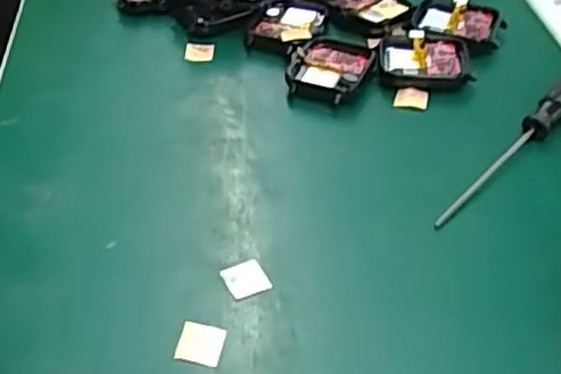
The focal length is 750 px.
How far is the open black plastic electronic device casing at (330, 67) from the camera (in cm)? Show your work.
Opposite edges: (286, 67), (374, 67)
Physical span ≈ 4.4 cm
Apparent span = 374 - 286 = 88 px
Depth = focal length · physical span / apparent span = 750 · 4.4 / 88 = 37.5 cm
